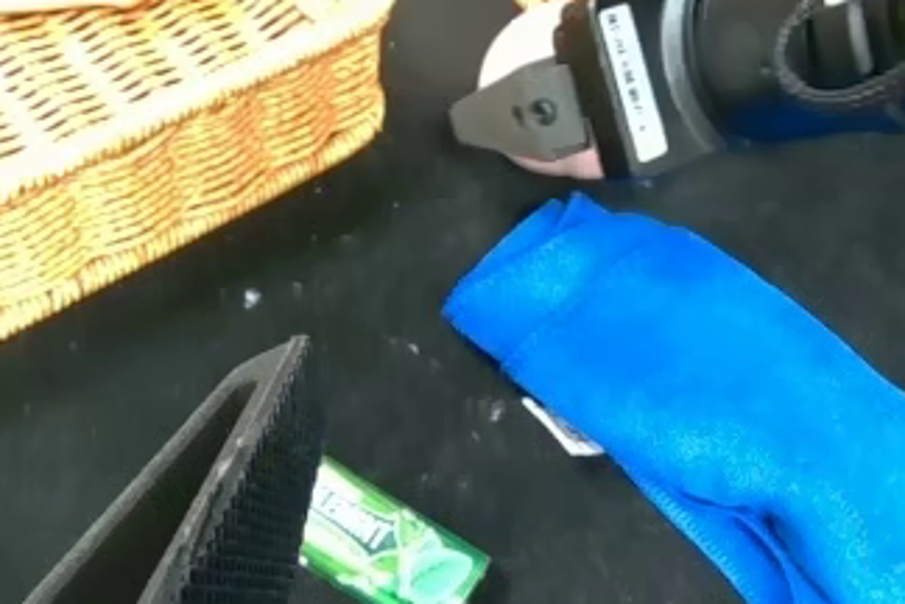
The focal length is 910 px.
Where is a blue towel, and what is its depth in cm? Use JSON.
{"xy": [858, 513], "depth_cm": 26.6}
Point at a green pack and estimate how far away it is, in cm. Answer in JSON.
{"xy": [381, 552], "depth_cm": 26.6}
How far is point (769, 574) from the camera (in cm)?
29.6
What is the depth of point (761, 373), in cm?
28.3
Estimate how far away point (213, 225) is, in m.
0.315
